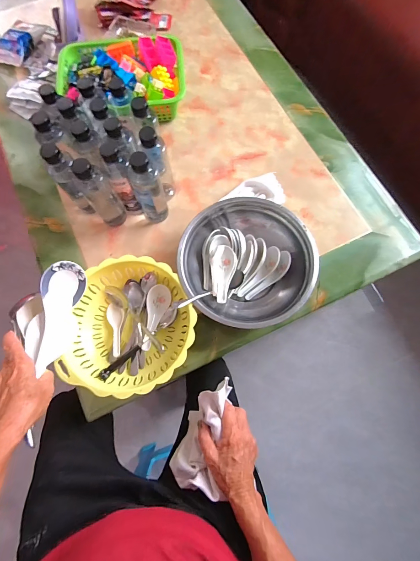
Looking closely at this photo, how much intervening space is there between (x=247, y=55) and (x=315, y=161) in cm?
39.4

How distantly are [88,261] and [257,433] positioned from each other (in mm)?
891

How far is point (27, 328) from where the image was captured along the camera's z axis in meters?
0.418

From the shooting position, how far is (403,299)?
1158 mm

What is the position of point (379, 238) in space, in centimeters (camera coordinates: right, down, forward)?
(36.1, -9.0, 59.9)

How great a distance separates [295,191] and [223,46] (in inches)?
19.49

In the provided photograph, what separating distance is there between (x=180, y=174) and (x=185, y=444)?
1.858ft

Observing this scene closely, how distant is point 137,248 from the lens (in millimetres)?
621

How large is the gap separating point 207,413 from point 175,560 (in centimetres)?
16.9

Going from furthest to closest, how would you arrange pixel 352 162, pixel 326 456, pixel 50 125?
pixel 326 456, pixel 352 162, pixel 50 125

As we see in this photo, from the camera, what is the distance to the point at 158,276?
0.558 meters

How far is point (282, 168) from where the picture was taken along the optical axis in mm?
663

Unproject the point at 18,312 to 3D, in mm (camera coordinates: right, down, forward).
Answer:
(-282, 48, 414)

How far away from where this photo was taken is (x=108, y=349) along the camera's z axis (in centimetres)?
55.0

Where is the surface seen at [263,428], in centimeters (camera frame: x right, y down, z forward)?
(20.3, 55.6, 105.9)

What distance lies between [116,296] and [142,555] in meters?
0.386

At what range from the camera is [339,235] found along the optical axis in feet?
1.984

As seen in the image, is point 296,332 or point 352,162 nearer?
point 352,162

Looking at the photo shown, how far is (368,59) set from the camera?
3.736 feet

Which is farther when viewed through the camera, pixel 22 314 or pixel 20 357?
pixel 22 314

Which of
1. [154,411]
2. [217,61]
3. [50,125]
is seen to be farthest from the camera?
[154,411]

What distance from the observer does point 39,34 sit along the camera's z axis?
2.581 feet
